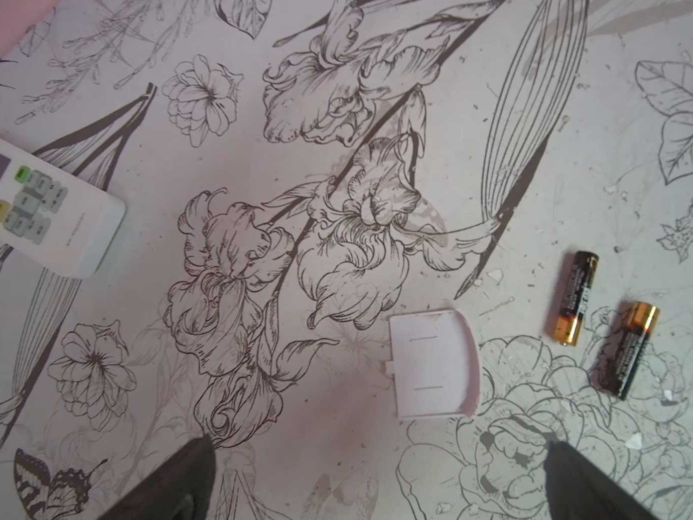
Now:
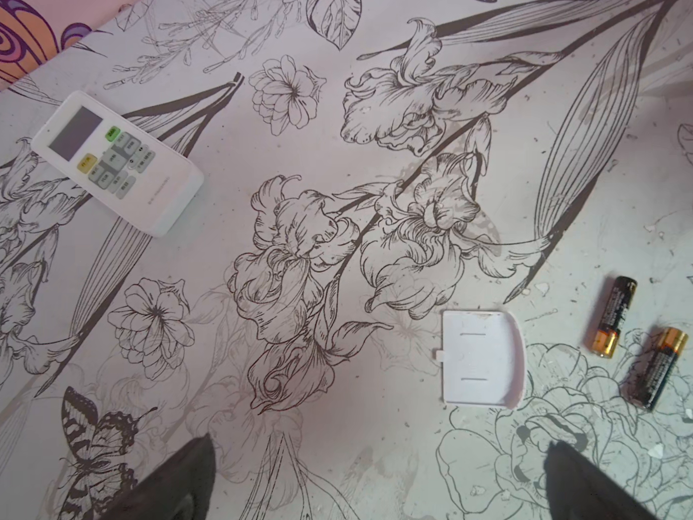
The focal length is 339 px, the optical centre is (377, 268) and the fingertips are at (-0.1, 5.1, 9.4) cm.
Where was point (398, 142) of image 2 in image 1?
[326, 134]
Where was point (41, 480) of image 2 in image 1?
out of view
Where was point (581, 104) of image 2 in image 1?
[523, 56]
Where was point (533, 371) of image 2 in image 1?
[492, 370]
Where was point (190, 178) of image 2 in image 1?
[106, 211]
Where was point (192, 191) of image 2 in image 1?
[113, 223]
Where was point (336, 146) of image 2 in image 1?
[261, 149]
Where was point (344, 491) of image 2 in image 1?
out of view
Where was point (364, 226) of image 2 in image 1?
[298, 234]
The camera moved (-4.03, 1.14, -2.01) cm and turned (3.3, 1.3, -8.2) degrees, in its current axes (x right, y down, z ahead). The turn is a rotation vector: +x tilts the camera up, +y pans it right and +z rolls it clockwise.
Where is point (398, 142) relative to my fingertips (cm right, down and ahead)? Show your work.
In image 1: (326, 134)
Lens distortion: small
Corrected for the turn = (326, 134) rotated by (-3.3, -1.3, 8.2) degrees = (337, 149)
Parallax in x = 337 - 398 = -61 px
Pixels from centre = 337 - 377 = -40 px
Depth = (focal length × move right - pixels from centre × move ahead) / parallax = (339 × (-4.03) - (-40) × (-2.01)) / (-61) = (-1366.17 - 80.4) / (-61) = -1446.57 / (-61) = 23.7 cm
Right of the camera ≈ 1.5 cm
Down from the camera ≈ -8.2 cm
From the fingertips = (right, down, depth) - fingertips = (1.5, -8.2, 23.7) - (-0.1, 5.1, 9.4) = (1.6, -13.3, 14.3) cm
Between the fingers? no
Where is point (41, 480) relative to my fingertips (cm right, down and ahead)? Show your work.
In image 1: out of view, so can't triangulate
Depth by eye ≈ 20.4 cm
Right of the camera ≈ -20.2 cm
Down from the camera ≈ 12.0 cm
From the fingertips = (right, down, depth) - fingertips = (-20.2, 12.0, 20.4) - (-0.1, 5.1, 9.4) = (-20.1, 6.9, 11.0) cm
Between the fingers? no
